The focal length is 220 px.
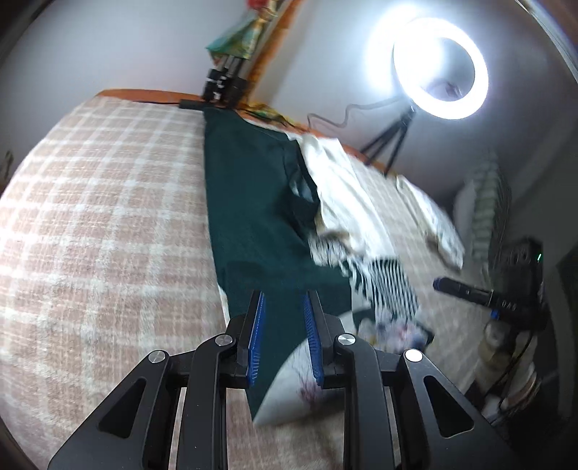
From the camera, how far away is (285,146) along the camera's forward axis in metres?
0.340

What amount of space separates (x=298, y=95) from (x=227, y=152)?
0.274m

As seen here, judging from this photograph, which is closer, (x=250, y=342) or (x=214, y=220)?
(x=250, y=342)

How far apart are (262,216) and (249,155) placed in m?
0.105

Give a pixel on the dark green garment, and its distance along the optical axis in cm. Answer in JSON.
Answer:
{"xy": [253, 201], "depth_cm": 24.0}

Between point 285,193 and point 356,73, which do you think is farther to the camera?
point 356,73

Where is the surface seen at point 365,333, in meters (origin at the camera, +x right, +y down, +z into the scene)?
(0.081, 0.093, 0.200)

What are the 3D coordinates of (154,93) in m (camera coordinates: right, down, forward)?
(-0.256, -0.291, 0.311)

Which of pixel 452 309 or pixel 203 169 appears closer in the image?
pixel 203 169

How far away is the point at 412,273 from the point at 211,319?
0.308m

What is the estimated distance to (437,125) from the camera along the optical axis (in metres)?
0.499

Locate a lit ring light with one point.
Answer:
(440,68)

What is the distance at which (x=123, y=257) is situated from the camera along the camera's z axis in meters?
0.145

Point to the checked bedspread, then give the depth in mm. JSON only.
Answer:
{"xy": [101, 201], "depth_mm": 159}

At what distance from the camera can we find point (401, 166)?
2.101ft

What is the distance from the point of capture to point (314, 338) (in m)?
0.089

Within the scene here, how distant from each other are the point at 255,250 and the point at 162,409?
6.47 inches

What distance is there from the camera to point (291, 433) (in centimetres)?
12.2

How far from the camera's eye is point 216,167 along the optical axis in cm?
24.5

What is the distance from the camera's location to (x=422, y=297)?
29.5 centimetres
